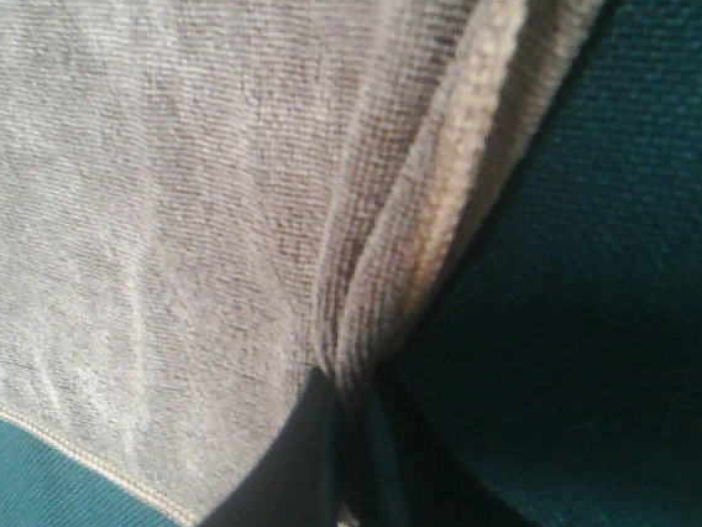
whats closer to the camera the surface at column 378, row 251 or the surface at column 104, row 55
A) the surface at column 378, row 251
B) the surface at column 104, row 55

A

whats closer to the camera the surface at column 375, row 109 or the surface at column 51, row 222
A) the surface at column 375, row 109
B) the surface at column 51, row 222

A

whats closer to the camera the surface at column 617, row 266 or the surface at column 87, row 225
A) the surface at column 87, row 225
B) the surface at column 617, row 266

B

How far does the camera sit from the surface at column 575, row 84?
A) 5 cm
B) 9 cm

B

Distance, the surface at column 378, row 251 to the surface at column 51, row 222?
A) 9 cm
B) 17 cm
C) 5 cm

A

